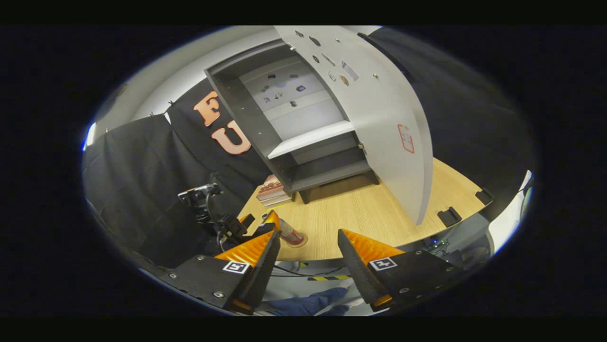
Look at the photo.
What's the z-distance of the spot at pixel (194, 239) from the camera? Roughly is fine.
Maybe 90 cm.
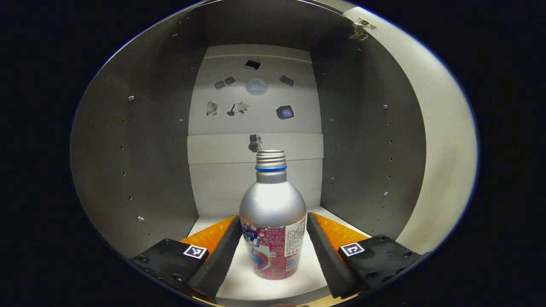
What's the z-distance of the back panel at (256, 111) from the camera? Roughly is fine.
Maybe 33 cm.
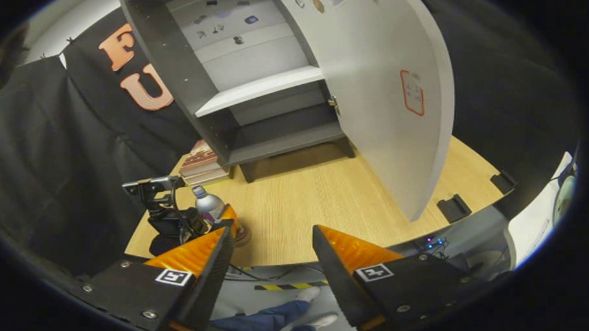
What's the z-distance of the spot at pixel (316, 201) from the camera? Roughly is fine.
Maybe 58 cm.
